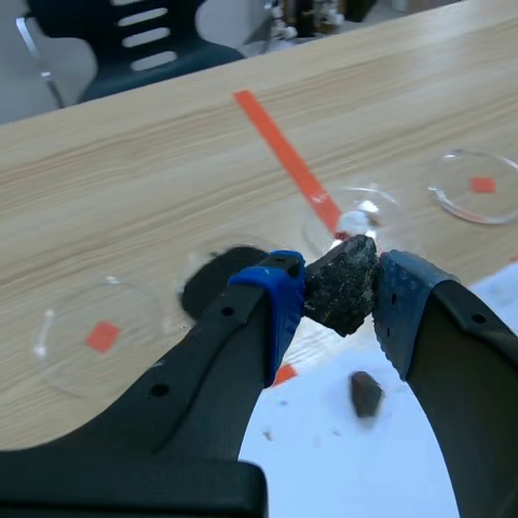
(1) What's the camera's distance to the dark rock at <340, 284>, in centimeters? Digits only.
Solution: 14.8
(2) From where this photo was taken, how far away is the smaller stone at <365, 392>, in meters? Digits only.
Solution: 0.258
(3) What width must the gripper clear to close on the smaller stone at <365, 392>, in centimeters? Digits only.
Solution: 2.0
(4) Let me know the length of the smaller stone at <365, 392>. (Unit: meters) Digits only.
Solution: 0.029
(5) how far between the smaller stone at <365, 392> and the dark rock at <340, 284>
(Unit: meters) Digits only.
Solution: 0.134
